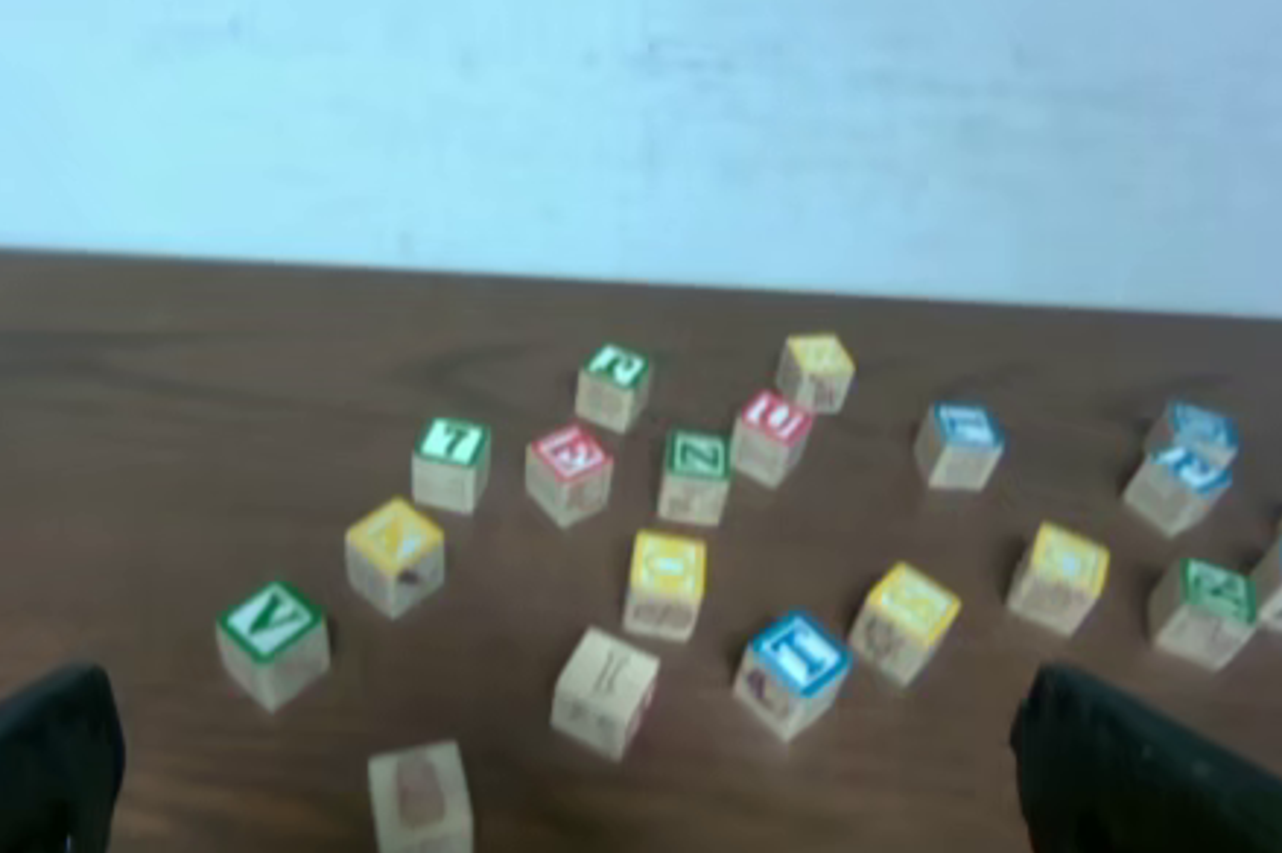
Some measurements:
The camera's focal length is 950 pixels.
The width across the block at x=608, y=676 works out to 3.3 cm.
Side to side, the width of the cube at x=273, y=632 is about 4.2 cm.
